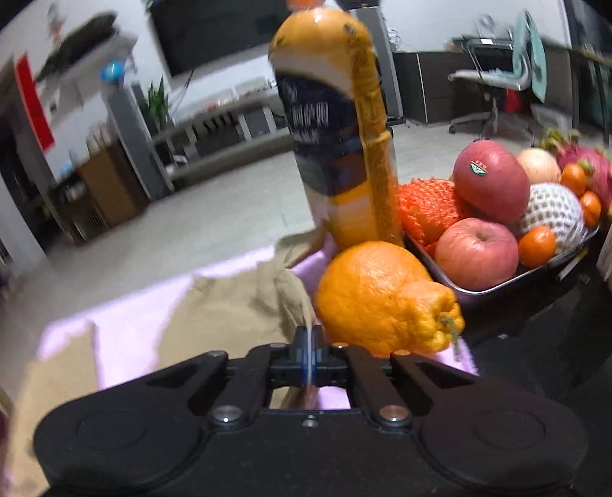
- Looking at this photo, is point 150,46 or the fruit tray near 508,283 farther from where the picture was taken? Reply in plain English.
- As for point 150,46 and the fruit tray near 508,283, the farther away is point 150,46.
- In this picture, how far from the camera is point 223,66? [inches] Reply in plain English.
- In camera coordinates, point 223,66 has a depth of 66 in.
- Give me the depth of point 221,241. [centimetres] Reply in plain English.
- Point 221,241 sits 146 cm from the camera.
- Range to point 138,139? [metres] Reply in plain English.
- Looking through the camera, point 138,139 is about 1.73 m away.
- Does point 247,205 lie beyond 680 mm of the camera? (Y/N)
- Y
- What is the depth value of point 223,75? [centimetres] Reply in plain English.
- The camera is separated from point 223,75 by 172 cm.
